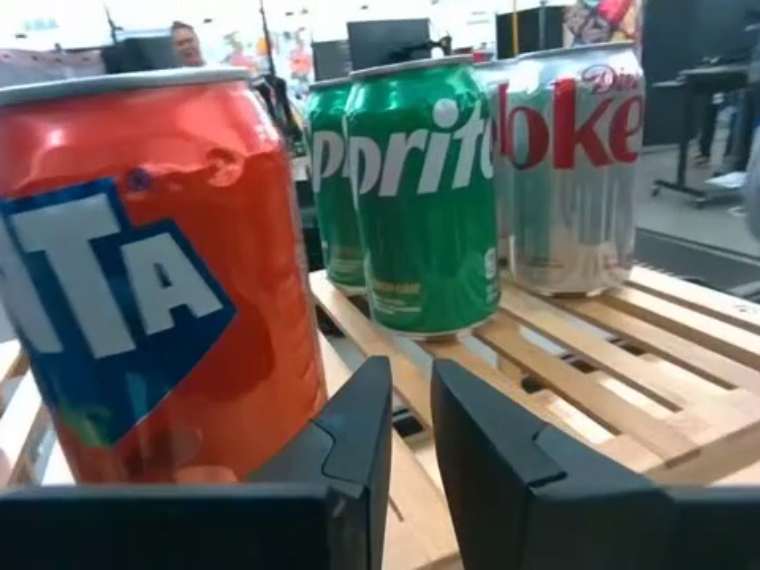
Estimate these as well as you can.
Query: Is the Sprite can at (x=417, y=113)'s center x pixel coordinate greater than the Coke can at (x=572, y=94)'s?
Result: No
Query: To drag the Sprite can at (x=417, y=113) away from the red can at (x=129, y=200), should I pull it rightward in the picture?
Result: Yes
Query: Towing the red can at (x=129, y=200) and the Coke can at (x=572, y=94) away from the lens together, is the red can at (x=129, y=200) the trailing one?
Result: Yes
Query: Which direction should the Sprite can at (x=417, y=113) be pushed, away from the camera or toward the camera, so it ends up the same distance from the lens as the red can at (x=129, y=200)?
Result: Toward the camera
Query: To centre the red can at (x=129, y=200) by trimming the frame, which side should I trim, left or right?
Result: Right
